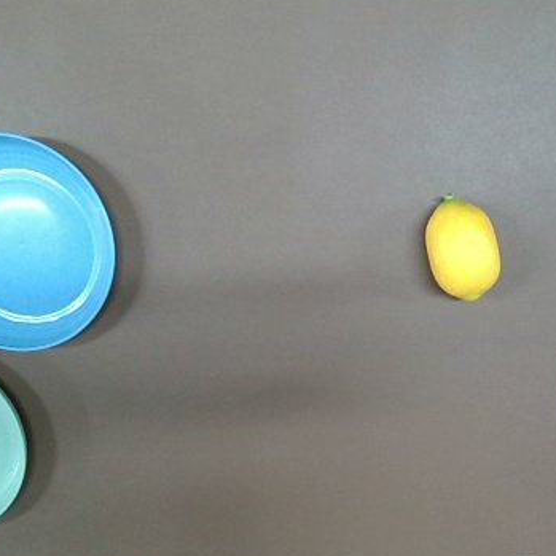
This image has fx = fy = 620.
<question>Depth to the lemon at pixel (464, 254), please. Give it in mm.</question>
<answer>510</answer>
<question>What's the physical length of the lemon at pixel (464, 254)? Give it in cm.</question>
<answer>9.2</answer>
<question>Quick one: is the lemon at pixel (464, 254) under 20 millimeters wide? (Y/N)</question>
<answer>N</answer>
